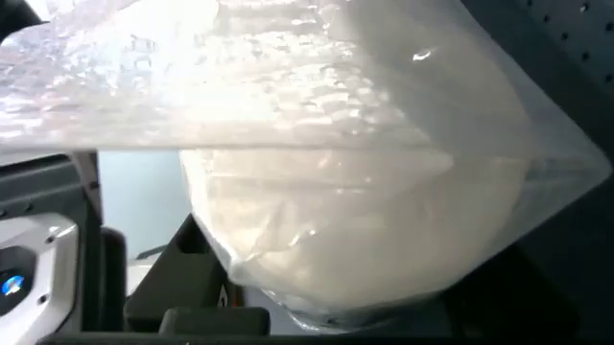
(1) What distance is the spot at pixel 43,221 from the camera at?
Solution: 341 millimetres
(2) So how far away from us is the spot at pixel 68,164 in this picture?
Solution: 376 millimetres
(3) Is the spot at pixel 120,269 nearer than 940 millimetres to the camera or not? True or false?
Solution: True
